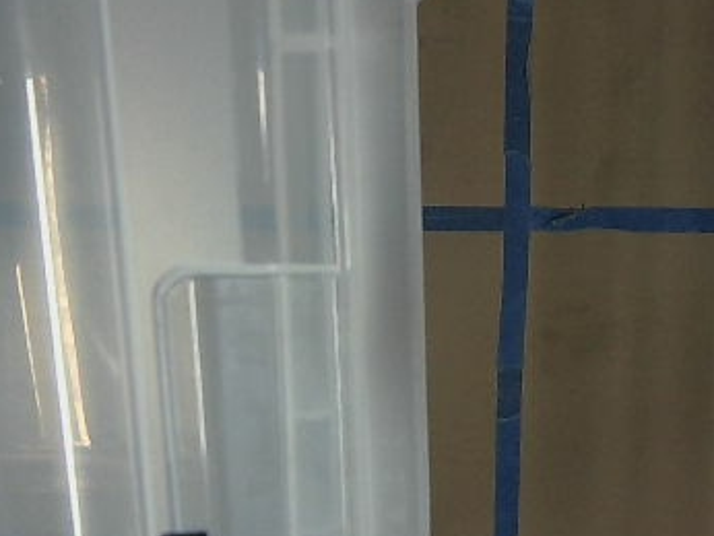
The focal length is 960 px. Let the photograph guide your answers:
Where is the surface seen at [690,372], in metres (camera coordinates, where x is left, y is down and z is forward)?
(-0.134, 0.042, 0.380)

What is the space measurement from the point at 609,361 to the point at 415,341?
191 mm

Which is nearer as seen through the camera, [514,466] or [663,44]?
[663,44]

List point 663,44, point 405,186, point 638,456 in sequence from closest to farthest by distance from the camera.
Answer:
1. point 405,186
2. point 663,44
3. point 638,456

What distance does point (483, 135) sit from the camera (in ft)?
1.18

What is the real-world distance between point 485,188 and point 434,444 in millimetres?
109

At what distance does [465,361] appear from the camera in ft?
1.27

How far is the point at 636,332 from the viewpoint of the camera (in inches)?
14.86

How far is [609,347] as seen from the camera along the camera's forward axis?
1.247 feet

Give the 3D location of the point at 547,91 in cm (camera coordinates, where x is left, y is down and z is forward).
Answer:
(-7.1, -6.6, 35.2)

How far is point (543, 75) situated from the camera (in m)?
0.35

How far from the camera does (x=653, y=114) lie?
1.154 ft

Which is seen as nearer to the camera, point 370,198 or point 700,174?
point 370,198

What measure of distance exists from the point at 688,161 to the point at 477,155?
3.15 inches

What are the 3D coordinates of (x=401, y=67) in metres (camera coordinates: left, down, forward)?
(-0.009, -0.042, 0.197)

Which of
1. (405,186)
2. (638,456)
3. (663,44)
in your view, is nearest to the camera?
(405,186)

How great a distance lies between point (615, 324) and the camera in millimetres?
377

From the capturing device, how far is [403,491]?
0.22 metres

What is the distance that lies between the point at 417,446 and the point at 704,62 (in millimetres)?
204

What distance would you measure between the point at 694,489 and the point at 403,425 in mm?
225

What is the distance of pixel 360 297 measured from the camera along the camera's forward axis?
0.692 ft

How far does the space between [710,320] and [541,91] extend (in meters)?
0.11
